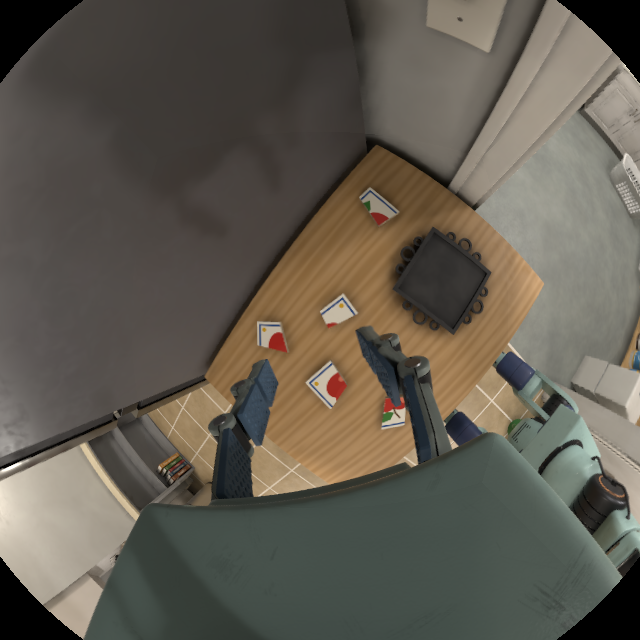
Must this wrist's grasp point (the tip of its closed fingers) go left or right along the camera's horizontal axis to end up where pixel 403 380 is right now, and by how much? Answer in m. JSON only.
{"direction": "right", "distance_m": 0.041}

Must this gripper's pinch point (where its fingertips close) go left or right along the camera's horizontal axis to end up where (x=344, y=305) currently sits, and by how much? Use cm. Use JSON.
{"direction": "right", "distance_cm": 4.5}

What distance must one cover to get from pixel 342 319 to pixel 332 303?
33 mm

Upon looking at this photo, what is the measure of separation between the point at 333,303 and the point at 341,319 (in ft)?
0.104

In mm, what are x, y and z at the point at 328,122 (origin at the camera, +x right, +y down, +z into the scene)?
(12, -287, 266)

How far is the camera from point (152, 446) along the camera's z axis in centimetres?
164.7

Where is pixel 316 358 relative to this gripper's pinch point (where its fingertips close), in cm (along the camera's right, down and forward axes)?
(-0.4, 3.8, 27.9)

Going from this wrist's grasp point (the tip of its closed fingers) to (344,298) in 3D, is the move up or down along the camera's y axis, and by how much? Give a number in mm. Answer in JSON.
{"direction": "up", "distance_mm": 72}

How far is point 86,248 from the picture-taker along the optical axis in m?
0.128

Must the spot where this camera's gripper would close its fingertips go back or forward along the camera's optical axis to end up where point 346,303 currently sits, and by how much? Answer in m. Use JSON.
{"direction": "forward", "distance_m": 0.250}

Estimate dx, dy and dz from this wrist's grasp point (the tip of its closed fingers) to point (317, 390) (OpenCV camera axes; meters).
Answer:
(-0.002, 0.099, 0.273)

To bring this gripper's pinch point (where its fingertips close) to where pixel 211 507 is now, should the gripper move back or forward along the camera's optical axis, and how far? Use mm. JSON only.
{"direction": "back", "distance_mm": 127}

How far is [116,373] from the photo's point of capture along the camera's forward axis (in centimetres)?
25.1

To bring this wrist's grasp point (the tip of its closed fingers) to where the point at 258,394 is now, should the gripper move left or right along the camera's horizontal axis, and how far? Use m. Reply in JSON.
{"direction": "left", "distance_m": 0.036}

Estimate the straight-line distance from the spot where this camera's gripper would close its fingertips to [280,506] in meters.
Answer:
0.129

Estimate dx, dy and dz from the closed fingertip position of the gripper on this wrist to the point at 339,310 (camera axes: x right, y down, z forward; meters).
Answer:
(0.037, -0.051, 0.254)

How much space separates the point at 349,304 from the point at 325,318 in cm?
5.0

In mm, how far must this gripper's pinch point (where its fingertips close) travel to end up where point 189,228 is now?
208

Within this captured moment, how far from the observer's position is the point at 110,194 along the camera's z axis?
12.0 centimetres

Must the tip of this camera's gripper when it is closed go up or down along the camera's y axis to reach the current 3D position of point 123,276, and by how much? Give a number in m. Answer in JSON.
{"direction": "up", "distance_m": 0.079}
